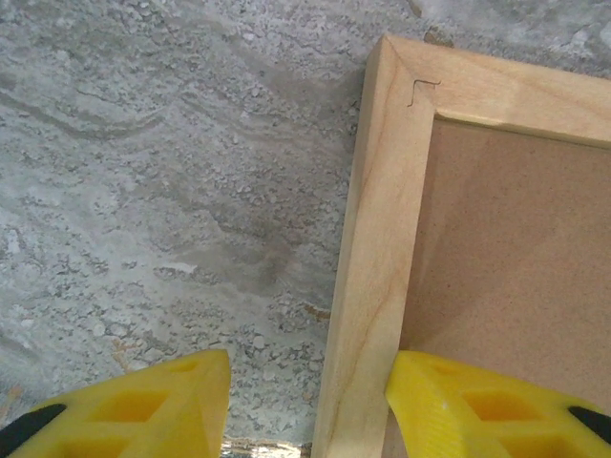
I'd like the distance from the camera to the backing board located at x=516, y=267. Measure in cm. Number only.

10.5

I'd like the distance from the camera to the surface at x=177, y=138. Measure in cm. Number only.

9.6

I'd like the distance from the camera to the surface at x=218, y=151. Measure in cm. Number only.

9.8

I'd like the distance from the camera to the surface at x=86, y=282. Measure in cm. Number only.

9.6

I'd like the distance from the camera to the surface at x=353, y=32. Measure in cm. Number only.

9.9

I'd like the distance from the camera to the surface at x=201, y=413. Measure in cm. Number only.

7.3

